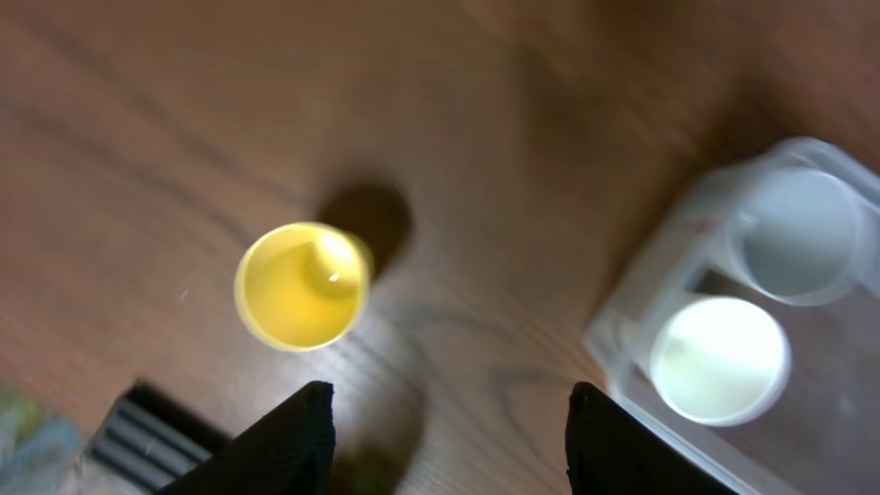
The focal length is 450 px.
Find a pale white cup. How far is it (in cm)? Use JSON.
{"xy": [799, 235], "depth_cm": 29.3}
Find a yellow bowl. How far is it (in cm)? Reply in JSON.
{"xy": [304, 267], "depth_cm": 33.9}
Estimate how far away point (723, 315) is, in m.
0.261
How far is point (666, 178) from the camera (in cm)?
33.7
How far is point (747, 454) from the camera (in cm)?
35.5
